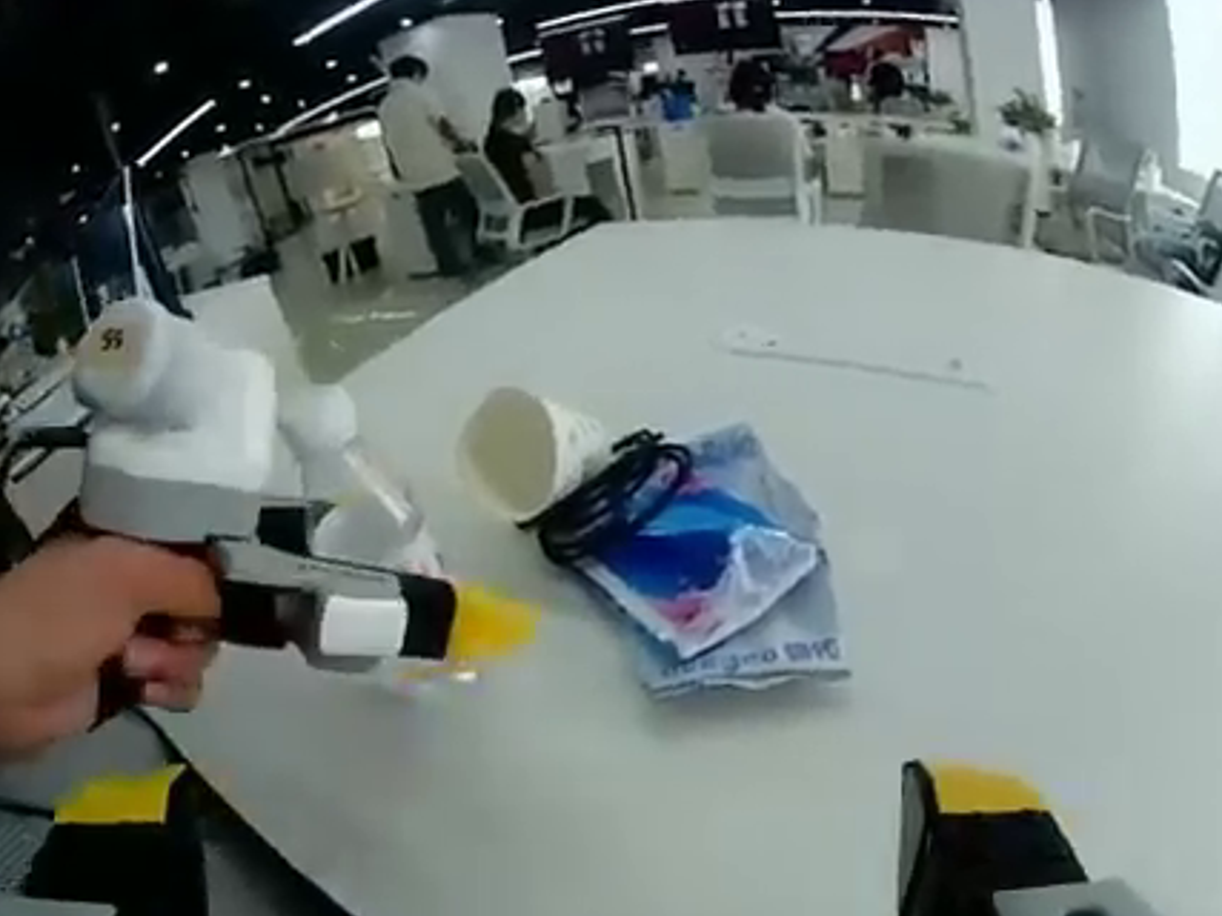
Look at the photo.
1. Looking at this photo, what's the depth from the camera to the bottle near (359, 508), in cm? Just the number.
26.0
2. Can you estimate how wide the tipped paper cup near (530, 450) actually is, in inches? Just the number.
2.9
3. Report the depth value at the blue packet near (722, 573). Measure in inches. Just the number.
11.4
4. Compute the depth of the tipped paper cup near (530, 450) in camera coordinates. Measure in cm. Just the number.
34.3
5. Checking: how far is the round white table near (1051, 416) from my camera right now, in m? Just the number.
0.388
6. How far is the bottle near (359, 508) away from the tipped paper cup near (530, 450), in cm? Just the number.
11.6
